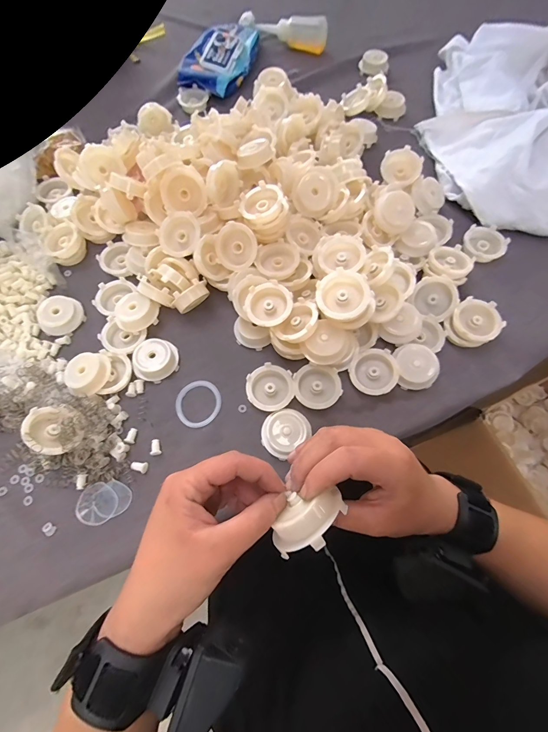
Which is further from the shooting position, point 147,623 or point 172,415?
point 172,415

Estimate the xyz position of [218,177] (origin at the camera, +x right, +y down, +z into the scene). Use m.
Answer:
(-0.069, -0.234, 0.407)

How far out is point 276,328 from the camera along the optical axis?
37.6 centimetres

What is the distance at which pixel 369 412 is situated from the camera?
0.38m

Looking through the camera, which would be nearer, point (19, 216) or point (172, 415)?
point (172, 415)

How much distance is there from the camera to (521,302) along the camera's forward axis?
41.8cm

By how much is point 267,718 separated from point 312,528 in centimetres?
28.3

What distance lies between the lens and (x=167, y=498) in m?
0.19

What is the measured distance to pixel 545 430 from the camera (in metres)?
0.99

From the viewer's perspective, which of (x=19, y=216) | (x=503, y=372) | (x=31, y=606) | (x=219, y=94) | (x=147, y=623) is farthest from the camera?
(x=219, y=94)

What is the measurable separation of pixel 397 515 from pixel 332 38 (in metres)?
1.05

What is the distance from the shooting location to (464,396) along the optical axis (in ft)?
1.23

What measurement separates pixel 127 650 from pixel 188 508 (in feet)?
0.24

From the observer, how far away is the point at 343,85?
634mm

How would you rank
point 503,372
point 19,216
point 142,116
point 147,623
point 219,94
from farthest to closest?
point 219,94
point 142,116
point 19,216
point 503,372
point 147,623

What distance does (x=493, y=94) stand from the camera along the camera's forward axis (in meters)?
0.52

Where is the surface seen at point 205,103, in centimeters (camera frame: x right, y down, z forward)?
(-12.4, -47.6, 59.6)

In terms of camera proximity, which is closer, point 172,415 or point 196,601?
point 196,601

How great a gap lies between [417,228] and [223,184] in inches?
10.31

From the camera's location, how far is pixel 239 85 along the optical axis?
61.0 centimetres

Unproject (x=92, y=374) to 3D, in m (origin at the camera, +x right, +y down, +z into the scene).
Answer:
(-0.208, 0.010, 0.372)

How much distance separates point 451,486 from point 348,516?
0.09 meters

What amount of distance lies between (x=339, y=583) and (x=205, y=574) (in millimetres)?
310
